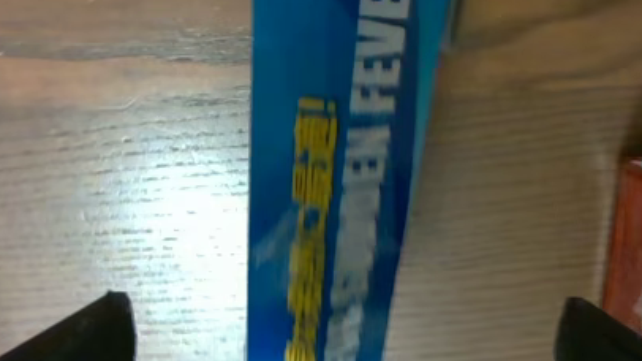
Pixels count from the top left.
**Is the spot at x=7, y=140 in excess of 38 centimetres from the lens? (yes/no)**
No

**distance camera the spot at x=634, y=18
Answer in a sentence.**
The depth of the spot at x=634, y=18 is 15.8 centimetres.

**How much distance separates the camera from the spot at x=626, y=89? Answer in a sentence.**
The spot at x=626, y=89 has a depth from the camera of 16.8 centimetres.

